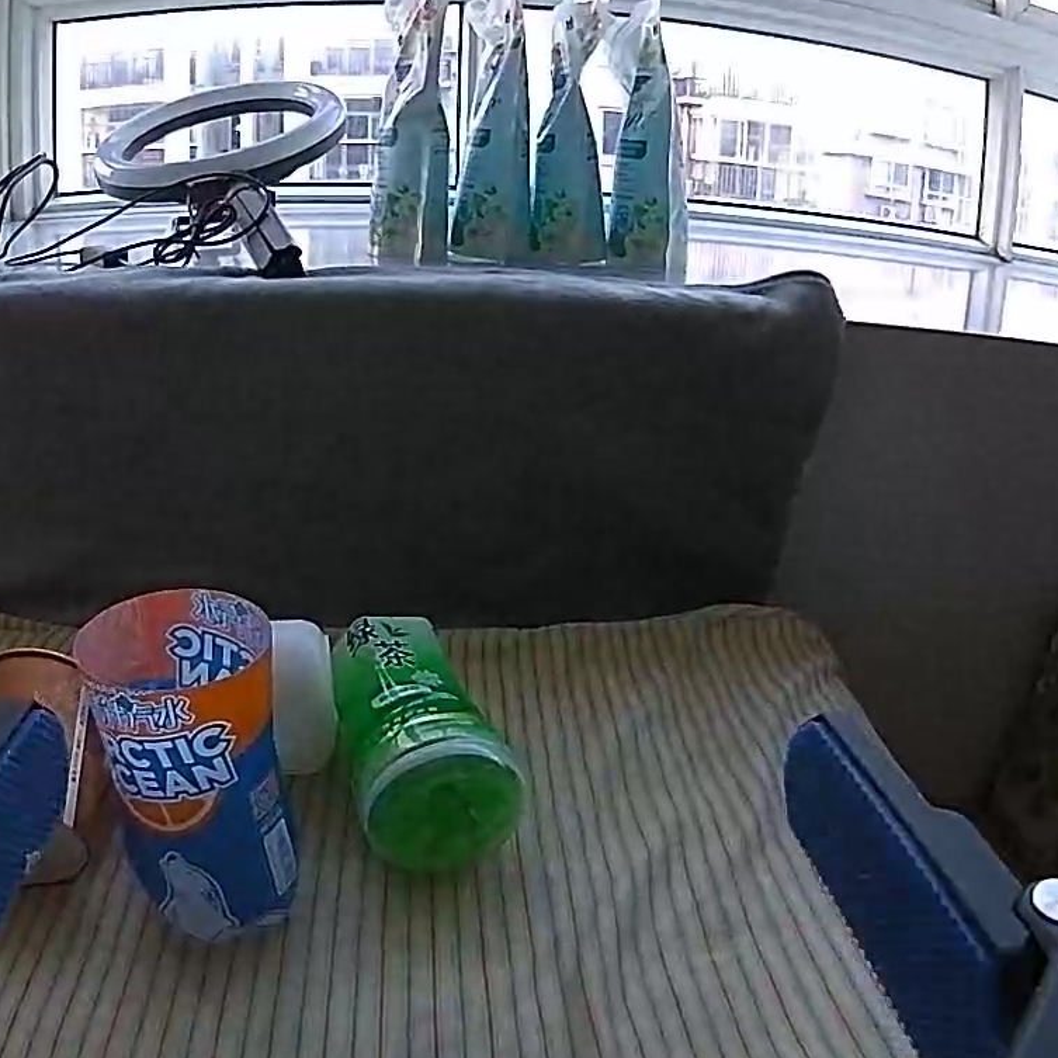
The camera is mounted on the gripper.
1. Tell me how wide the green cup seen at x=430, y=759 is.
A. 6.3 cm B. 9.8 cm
A
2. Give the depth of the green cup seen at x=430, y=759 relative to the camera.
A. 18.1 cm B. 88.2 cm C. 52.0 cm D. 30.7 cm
D
